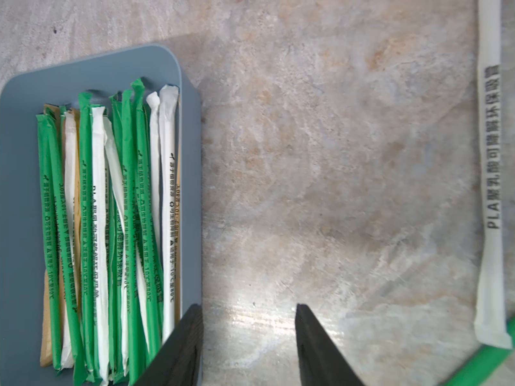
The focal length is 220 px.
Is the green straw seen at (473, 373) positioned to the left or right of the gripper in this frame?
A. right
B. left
A. right
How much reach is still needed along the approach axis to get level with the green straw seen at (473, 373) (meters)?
0.011 m
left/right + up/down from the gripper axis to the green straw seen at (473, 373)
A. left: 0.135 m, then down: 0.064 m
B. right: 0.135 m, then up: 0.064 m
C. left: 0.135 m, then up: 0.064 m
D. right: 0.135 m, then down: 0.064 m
D. right: 0.135 m, then down: 0.064 m
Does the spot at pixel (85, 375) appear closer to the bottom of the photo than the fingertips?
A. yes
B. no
A. yes
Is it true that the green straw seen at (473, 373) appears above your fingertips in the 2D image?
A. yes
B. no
B. no
